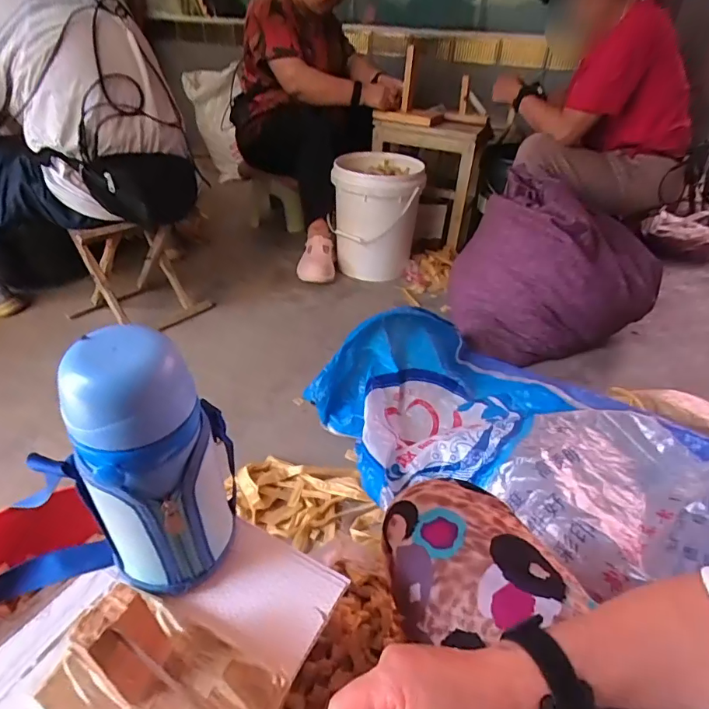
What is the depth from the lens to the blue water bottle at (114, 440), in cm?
33.7
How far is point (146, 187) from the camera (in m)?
1.09
